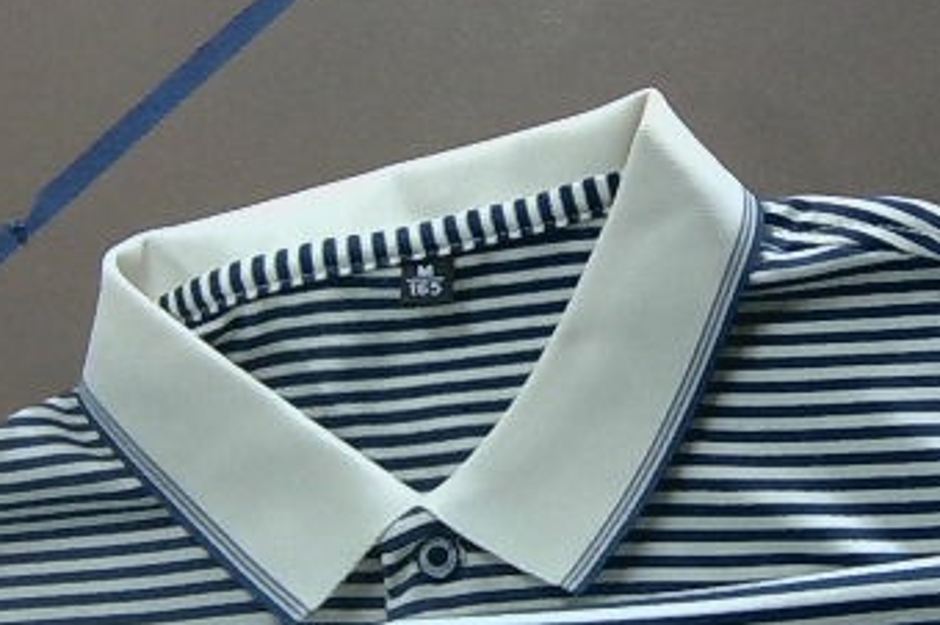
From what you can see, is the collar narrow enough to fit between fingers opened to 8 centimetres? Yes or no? no
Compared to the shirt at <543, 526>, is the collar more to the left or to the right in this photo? left
